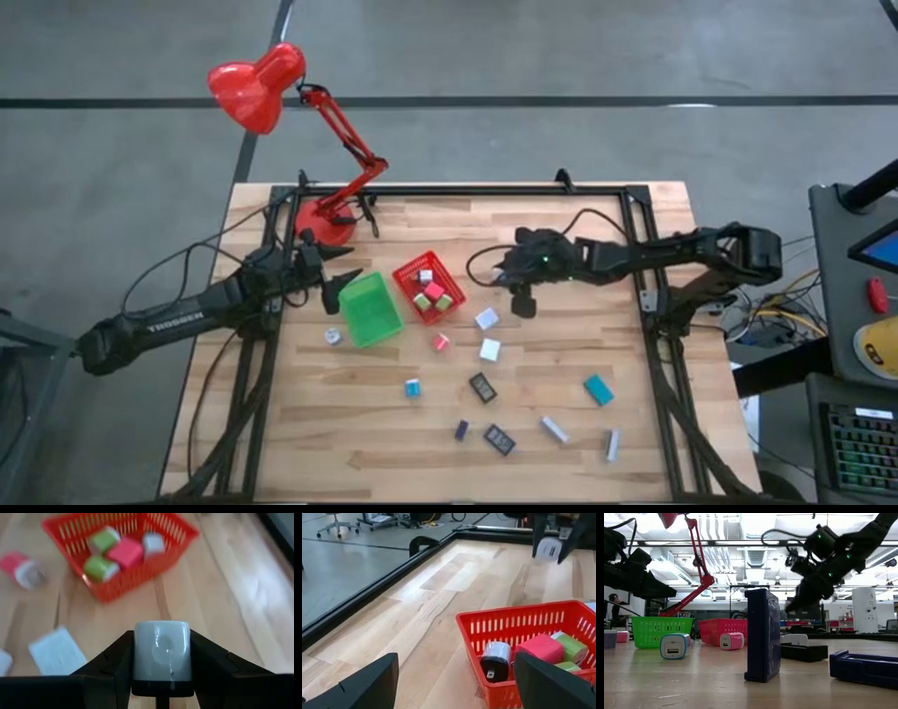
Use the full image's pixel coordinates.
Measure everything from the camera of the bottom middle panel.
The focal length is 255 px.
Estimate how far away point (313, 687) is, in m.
0.28
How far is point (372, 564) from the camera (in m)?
2.87
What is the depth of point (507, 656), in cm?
26.5
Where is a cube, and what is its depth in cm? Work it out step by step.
Position in the image: (548, 550)
Edges: (546, 560), (551, 536)
Size in pixels = √((551 − 546)² + (560 − 536)²) = 25 px
Actual size ≈ 3.2 cm
Depth = focal length × actual size / size in pixels = 255 × 3.2 / 25 = 32.6 cm
